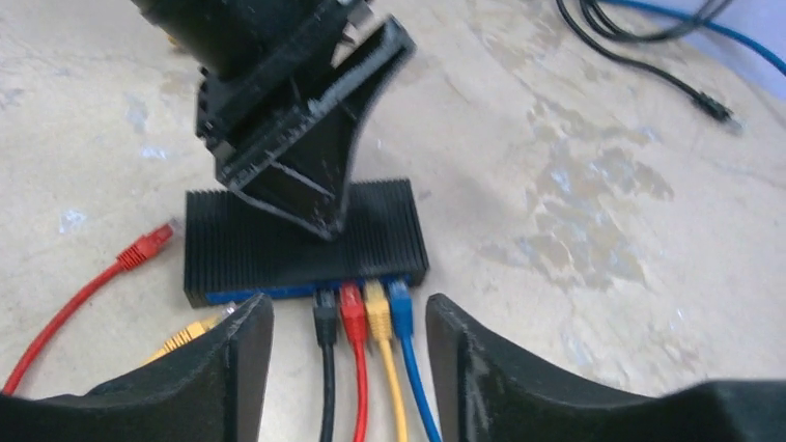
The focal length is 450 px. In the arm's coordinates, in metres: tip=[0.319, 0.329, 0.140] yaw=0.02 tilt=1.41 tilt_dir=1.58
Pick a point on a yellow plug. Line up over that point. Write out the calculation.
Yellow plug: at (374, 295)
Where the gripper would land: (334, 421)
Gap right in the image ≈ 0.021 m
Gap up in the image ≈ 0.067 m
Image right, in the arm's axes = (cos(yaw), sin(yaw)) = (cos(0.02), sin(0.02)) = (1.000, 0.020)
Image up, in the arm's axes = (-sin(yaw), cos(yaw)) = (-0.020, 1.000)
Move = gap right × image right + gap up × image up = 0.021 × (1.000, 0.020) + 0.067 × (-0.020, 1.000) = (0.020, 0.067) m
New position = tip + move = (0.319, 0.329) + (0.020, 0.067) = (0.339, 0.396) m
Length of the move = √(0.020² + 0.067²) = 0.070 m
Lined up before the move (within 0.02 m)? 0.070 ≥ 0.02, so no
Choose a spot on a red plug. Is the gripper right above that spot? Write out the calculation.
Red plug: at (354, 319)
Where the gripper would land: (334, 421)
Gap right in the image ≈ 0.010 m
Gap up in the image ≈ 0.052 m
Image right, in the arm's axes = (cos(yaw), sin(yaw)) = (cos(0.02), sin(0.02)) = (1.000, 0.020)
Image up, in the arm's axes = (-sin(yaw), cos(yaw)) = (-0.020, 1.000)
Move = gap right × image right + gap up × image up = 0.010 × (1.000, 0.020) + 0.052 × (-0.020, 1.000) = (0.009, 0.052) m
New position = tip + move = (0.319, 0.329) + (0.009, 0.052) = (0.328, 0.381) m
Length of the move = √(0.009² + 0.052²) = 0.053 m
Lined up (within 0.02 m)? 0.053 ≥ 0.02, so no
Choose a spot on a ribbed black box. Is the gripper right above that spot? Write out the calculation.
Ribbed black box: at (253, 254)
Where the gripper would land: (334, 421)
Gap right in the image ≈ -0.049 m
Gap up in the image ≈ 0.083 m
Image right, in the arm's axes = (cos(yaw), sin(yaw)) = (cos(0.02), sin(0.02)) = (1.000, 0.020)
Image up, in the arm's axes = (-sin(yaw), cos(yaw)) = (-0.020, 1.000)
Move = gap right × image right + gap up × image up = -0.049 × (1.000, 0.020) + 0.083 × (-0.020, 1.000) = (-0.051, 0.082) m
New position = tip + move = (0.319, 0.329) + (-0.051, 0.082) = (0.268, 0.411) m
Length of the move = √((-0.051)² + 0.082²) = 0.097 m
Lined up (within 0.02 m)? 0.097 ≥ 0.02, so no
